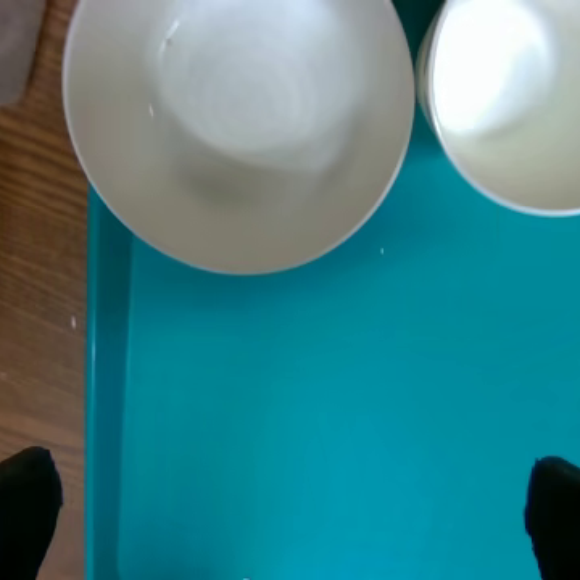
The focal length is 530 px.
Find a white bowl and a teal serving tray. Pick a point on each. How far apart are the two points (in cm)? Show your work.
White bowl: pixel (240, 97), depth ≈ 21.6 cm
Teal serving tray: pixel (334, 400), depth ≈ 27.7 cm
Offset across the image ≈ 14.4 cm
Depth offset = 27.7 - 21.6 = 6.1 cm
Distance = √(offset across the image² + depth offset²) = √(14.4² + 6.1²) = 15.6 cm
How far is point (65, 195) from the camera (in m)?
0.242
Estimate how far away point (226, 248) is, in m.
0.205
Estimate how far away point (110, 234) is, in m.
0.237
